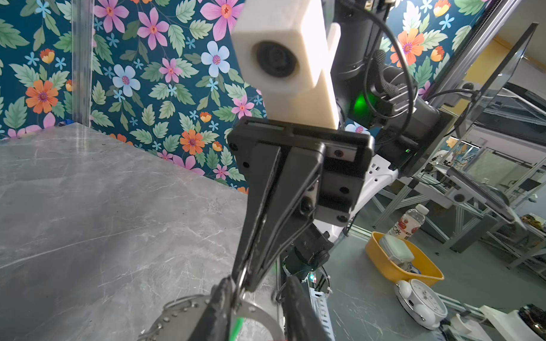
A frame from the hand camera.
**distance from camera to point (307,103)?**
That's 12.1 centimeters.

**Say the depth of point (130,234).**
About 39.7 centimeters.

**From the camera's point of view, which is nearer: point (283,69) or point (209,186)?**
Point (283,69), I think.

